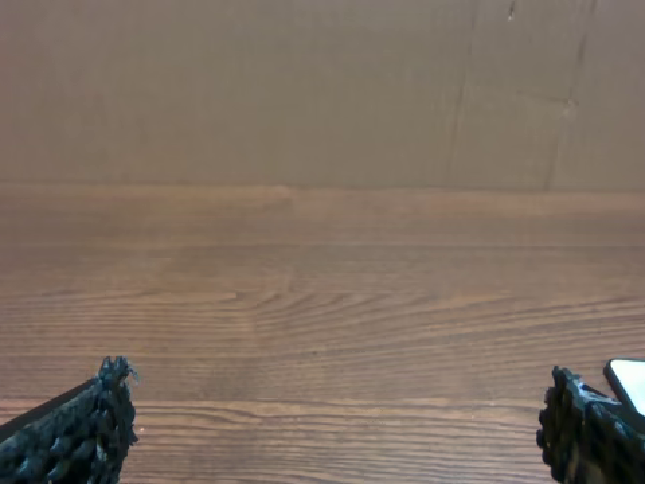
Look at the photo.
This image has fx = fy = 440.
The camera is separated from the spot at pixel (288, 74) by 55.6 cm.
When the spot at pixel (374, 414) and the spot at pixel (140, 114) are compared by camera distance, the farther is the spot at pixel (140, 114).
Of the pair the spot at pixel (10, 202) and the spot at pixel (227, 335), the one farther out is the spot at pixel (10, 202).
